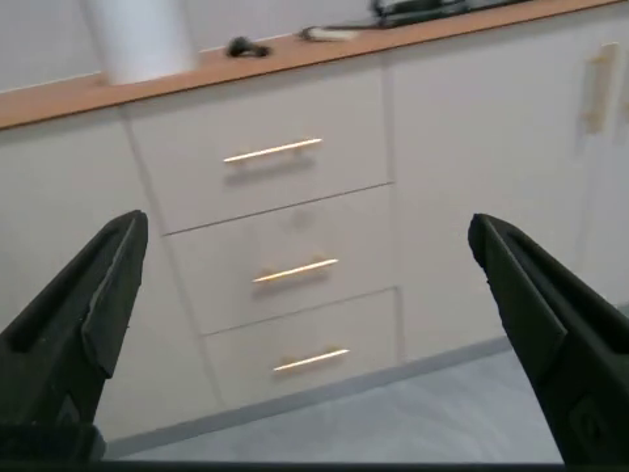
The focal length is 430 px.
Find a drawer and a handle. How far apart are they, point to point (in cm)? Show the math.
Drawer: at (207, 125), depth ≈ 63.3 cm
Handle: at (305, 143), depth ≈ 67.4 cm
Offset across the image ≈ 14.9 cm
Depth offset = 67.4 − 63.3 = 4.1 cm
Distance = √(offset across the image² + depth offset²) = √(14.9² + 4.1²) = 15.5 cm
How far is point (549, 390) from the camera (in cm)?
8.8
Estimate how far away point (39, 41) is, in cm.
100.8
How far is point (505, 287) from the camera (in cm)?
10.5
